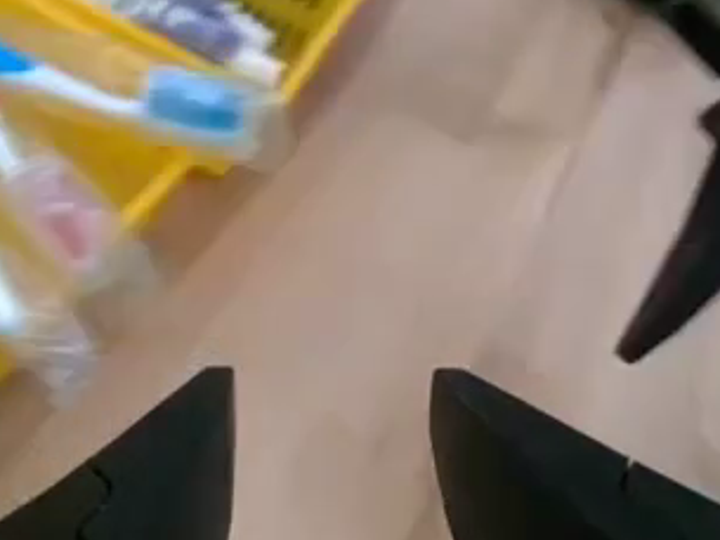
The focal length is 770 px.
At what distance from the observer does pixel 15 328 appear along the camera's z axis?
0.549 feet

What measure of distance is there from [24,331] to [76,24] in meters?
0.125

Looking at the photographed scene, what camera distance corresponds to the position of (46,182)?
19.1cm

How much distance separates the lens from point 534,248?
1.173ft

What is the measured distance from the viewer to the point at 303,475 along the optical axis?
0.246 metres

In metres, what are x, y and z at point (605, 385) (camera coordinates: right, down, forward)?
(0.098, 0.047, 0.323)

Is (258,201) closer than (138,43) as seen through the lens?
No

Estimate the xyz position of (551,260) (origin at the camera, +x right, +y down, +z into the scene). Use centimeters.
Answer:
(8.5, -0.4, 35.7)

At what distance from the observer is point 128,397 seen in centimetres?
23.7

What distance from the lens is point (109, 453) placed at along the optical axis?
76 mm

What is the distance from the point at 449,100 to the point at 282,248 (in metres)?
0.152

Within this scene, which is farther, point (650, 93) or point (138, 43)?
point (650, 93)

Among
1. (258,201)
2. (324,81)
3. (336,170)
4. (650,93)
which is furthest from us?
(650,93)

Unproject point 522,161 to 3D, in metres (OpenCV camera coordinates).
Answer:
(0.080, -0.054, 0.394)

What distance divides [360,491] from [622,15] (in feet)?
1.366

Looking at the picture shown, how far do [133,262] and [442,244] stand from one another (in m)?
0.173

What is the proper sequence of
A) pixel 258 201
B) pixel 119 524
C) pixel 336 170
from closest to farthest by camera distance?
pixel 119 524
pixel 258 201
pixel 336 170

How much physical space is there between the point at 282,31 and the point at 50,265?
0.203m

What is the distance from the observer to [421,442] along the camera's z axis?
0.272m

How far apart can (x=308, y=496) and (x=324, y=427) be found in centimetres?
2.6

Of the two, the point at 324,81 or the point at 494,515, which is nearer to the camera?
the point at 494,515

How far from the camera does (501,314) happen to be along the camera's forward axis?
32.4 cm

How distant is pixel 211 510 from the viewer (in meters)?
0.085
